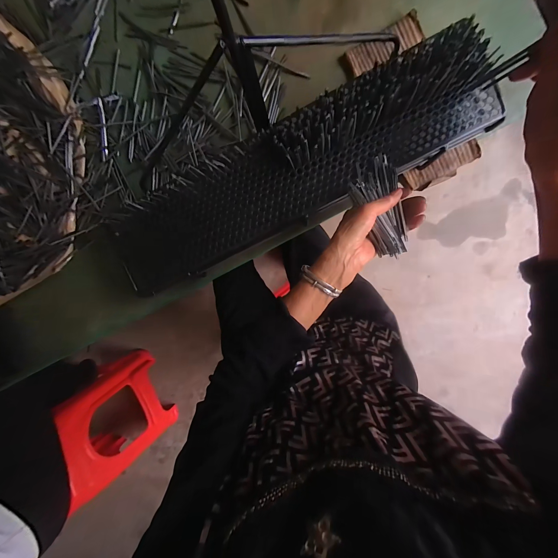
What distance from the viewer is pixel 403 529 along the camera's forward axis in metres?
0.15

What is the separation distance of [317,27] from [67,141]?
0.50 meters

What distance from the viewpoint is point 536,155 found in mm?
264

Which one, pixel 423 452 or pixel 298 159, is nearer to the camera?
pixel 423 452

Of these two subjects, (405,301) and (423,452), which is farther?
(405,301)

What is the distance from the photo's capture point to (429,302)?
1.03 meters

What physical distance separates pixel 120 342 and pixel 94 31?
3.958ft

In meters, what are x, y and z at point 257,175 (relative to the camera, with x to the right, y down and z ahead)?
(-0.033, -0.159, 0.382)

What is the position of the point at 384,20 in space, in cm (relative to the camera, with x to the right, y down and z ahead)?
(17.9, -44.1, 42.4)

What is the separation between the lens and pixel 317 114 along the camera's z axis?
0.33 metres

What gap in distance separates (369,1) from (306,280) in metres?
0.50

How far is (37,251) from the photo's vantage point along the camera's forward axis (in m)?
0.50

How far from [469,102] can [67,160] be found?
0.68 m

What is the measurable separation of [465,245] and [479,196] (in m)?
0.19

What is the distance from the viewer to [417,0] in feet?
1.36

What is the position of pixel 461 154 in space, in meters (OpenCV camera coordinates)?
(0.309, -0.210, 0.420)

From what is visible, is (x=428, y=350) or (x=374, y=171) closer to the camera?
(x=374, y=171)

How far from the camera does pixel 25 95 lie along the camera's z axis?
45.4 centimetres

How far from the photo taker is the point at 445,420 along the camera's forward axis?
23.8cm

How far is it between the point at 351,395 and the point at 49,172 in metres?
0.65

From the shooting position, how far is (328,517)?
0.539ft

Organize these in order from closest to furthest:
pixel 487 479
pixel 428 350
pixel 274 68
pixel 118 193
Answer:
pixel 487 479 → pixel 274 68 → pixel 118 193 → pixel 428 350

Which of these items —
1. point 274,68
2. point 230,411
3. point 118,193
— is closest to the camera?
point 230,411
